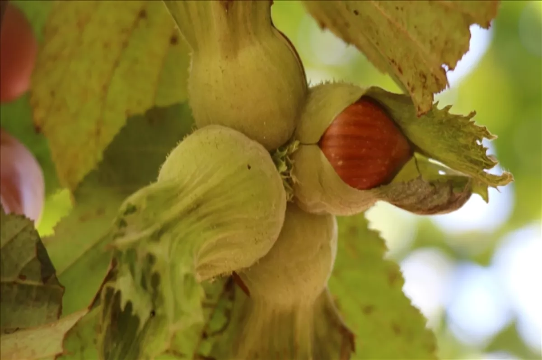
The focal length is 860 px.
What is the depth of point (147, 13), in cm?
20.3
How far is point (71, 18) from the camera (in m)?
0.200
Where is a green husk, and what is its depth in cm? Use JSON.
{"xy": [413, 176], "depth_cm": 15.4}
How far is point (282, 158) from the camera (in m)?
0.156
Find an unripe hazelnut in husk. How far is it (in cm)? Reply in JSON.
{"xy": [371, 154], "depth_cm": 14.9}
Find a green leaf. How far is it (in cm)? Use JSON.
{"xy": [109, 197], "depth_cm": 19.9}
